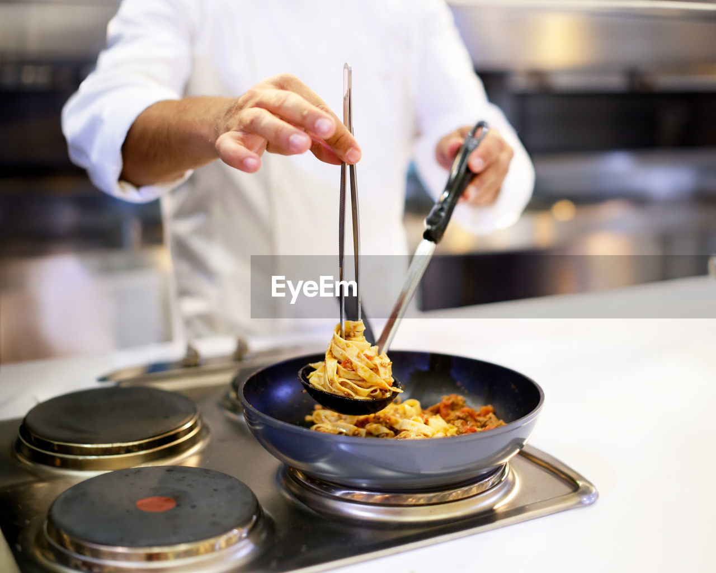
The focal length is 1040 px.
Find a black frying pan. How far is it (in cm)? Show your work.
Location: (389, 455)
Opposite edges: (250, 427), (536, 419)
Apparent span = sqrt((536 - 250)**2 + (427 - 419)**2) = 286 px
Actual span ~ 25.7 cm
Depth = focal length * actual span / apparent span = 1040 * 25.7 / 286 = 93.5 cm
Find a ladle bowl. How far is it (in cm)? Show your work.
Location: (345, 400)
Opposite edges: (301, 383), (386, 406)
Apparent span = sqrt((386 - 301)**2 + (406 - 383)**2) = 88 px
Actual span ~ 8.7 cm
Depth = focal length * actual span / apparent span = 1040 * 8.7 / 88 = 102.8 cm
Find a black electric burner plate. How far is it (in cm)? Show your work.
Location: (153, 507)
Opposite edges: (48, 514), (256, 501)
Apparent span = sqrt((256 - 48)**2 + (514 - 501)**2) = 208 px
Actual span ~ 18.0 cm
Depth = focal length * actual span / apparent span = 1040 * 18.0 / 208 = 90.0 cm
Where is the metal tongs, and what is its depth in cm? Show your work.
Location: (353, 212)
Opposite edges: (344, 337), (347, 61)
Apparent span = sqrt((347 - 344)**2 + (337 - 61)**2) = 276 px
Actual span ~ 25.6 cm
Depth = focal length * actual span / apparent span = 1040 * 25.6 / 276 = 96.5 cm
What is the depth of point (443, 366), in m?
1.18
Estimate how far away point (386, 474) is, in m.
0.92
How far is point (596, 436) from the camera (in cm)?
115.0
